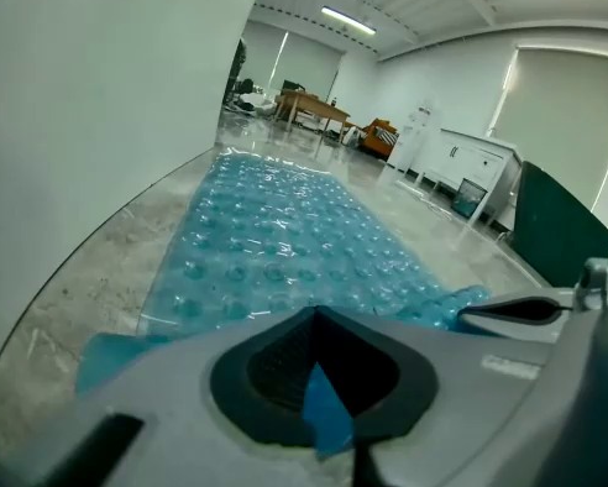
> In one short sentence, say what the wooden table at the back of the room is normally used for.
It is normally used for working at or putting things on.
> Nearer to camera: the mat at pixel column 279, row 239, or the spot at pixel column 470, row 100?
mat at pixel column 279, row 239
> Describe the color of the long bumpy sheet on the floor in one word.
Blue
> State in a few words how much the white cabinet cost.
Can't tell from the photo.
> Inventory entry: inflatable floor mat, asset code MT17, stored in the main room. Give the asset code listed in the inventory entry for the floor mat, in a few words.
Asset code MT17
